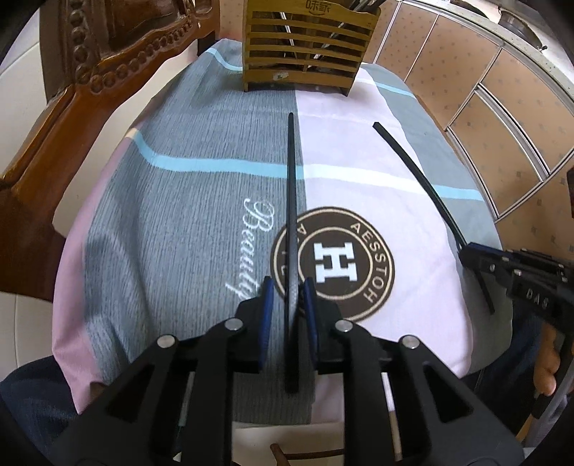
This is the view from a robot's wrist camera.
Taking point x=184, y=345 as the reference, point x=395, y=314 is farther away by 5.5 centimeters.
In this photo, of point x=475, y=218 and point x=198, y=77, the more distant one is point x=198, y=77.
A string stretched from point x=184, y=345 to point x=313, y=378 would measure 7.6 centimeters.
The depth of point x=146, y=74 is 11.8 centimeters.
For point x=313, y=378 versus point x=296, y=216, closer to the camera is point x=313, y=378.
